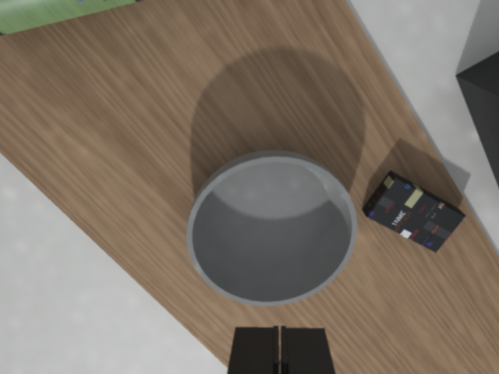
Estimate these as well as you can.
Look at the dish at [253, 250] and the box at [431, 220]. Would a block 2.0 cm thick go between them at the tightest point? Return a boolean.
False
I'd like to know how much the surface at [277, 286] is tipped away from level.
About 75°
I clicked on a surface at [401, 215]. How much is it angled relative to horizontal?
About 0°
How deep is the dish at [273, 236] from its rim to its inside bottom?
About 2.7 cm
